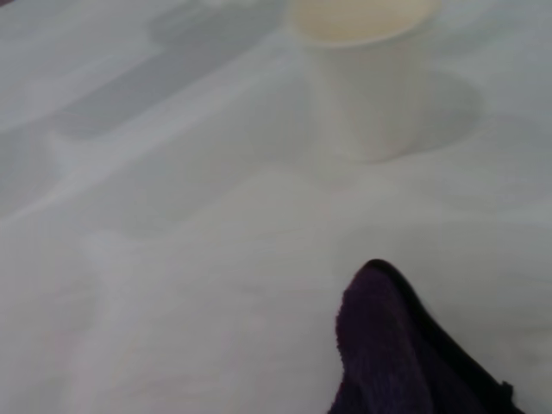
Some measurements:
Query: Could you estimate how far pixel (531, 18) is from the camera (meters)?
Result: 0.32 m
Query: Which is nearer to us in this shot, pixel (367, 214) or pixel (253, 77)?
Result: pixel (367, 214)
Query: What distance separates pixel (207, 130) from the camera (meters)?
Result: 0.32 m
Query: Tell me how far into the scene pixel (239, 162) sits, measured from the camera. Use meters.
Result: 0.29 m
